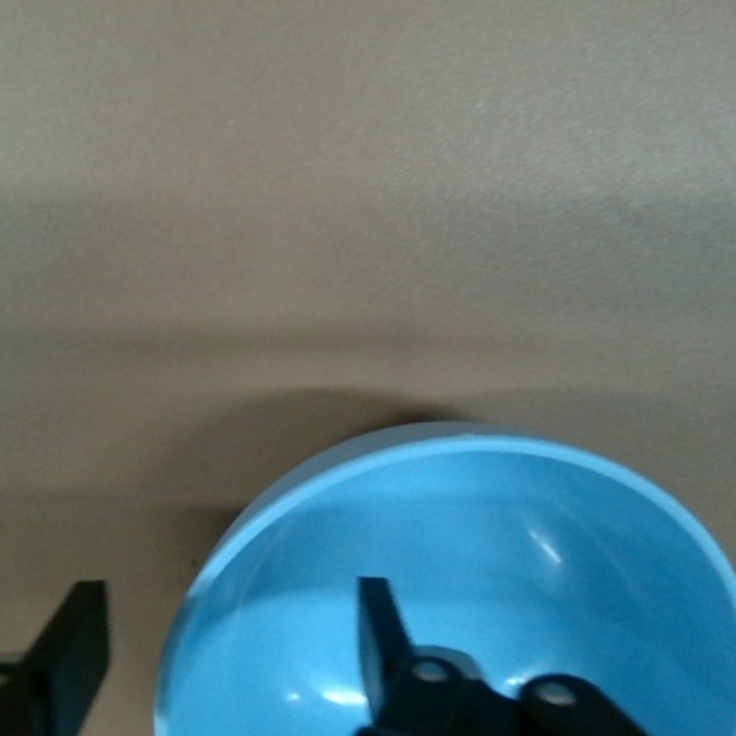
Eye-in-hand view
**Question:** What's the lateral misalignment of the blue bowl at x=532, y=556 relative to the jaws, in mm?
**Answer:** Right by 85 millimetres.

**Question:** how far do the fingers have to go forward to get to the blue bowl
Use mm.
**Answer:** 27 millimetres.

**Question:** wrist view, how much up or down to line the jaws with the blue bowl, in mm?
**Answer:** Up by 3 millimetres.

